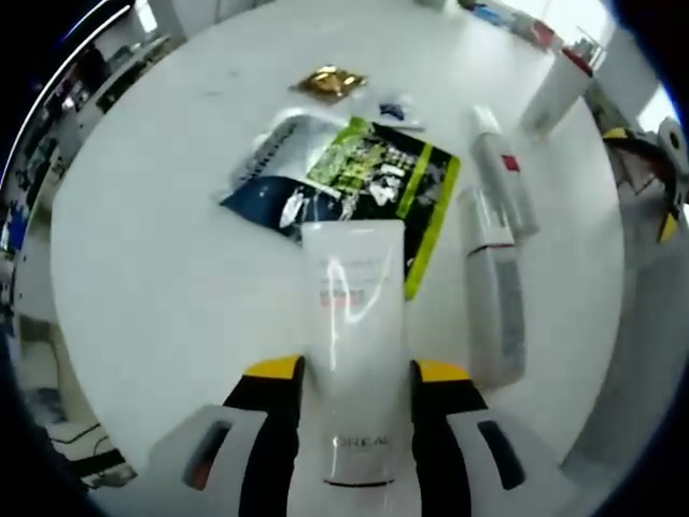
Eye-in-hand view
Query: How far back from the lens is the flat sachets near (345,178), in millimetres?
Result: 149 millimetres
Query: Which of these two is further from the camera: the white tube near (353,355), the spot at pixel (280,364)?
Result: The white tube near (353,355)
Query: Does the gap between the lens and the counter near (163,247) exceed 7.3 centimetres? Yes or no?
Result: Yes
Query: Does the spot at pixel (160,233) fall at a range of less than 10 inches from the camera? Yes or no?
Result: Yes
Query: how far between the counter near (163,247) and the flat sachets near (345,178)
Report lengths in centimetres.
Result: 15.7 centimetres
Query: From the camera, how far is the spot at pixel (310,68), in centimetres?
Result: 20.0 centimetres
